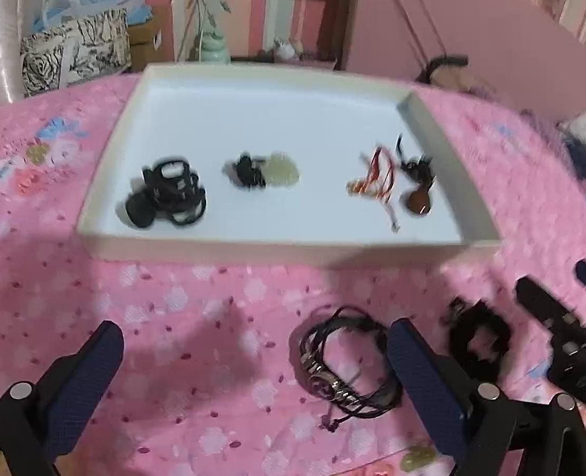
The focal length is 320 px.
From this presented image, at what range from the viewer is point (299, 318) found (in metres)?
0.204

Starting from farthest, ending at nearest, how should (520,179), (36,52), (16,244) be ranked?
(36,52) → (520,179) → (16,244)

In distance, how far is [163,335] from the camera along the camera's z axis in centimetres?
18.0

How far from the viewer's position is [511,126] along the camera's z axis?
0.454m

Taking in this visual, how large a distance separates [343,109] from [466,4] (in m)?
0.948

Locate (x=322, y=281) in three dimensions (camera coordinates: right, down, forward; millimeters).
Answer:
(21, 30, 223)

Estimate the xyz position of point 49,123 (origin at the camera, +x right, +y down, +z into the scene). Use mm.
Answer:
(-241, -117, 244)

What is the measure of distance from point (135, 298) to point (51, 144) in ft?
0.624

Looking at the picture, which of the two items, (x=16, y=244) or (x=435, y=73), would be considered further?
(x=435, y=73)

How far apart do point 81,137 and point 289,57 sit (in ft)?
2.603

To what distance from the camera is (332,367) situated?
188mm

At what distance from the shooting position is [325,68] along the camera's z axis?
0.912 m

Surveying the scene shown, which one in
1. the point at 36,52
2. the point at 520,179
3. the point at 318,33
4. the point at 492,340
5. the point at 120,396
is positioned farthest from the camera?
the point at 318,33

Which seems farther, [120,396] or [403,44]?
[403,44]

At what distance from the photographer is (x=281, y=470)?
14.6 cm

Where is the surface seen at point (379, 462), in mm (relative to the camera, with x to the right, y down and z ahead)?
(56, 132, 155)

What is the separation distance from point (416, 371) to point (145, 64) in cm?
80.3

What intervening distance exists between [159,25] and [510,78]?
130.5 centimetres

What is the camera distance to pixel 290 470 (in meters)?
0.147

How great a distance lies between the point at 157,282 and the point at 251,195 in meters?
0.101

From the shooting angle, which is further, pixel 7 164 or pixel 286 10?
pixel 286 10

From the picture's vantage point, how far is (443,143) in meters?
0.315

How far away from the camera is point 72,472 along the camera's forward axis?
11.5cm
